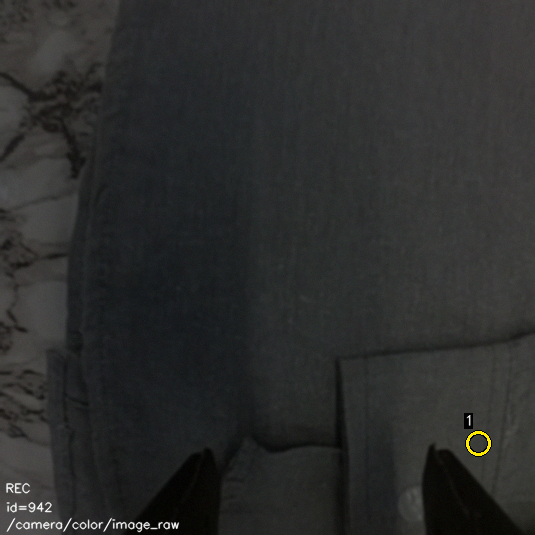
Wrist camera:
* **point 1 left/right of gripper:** right
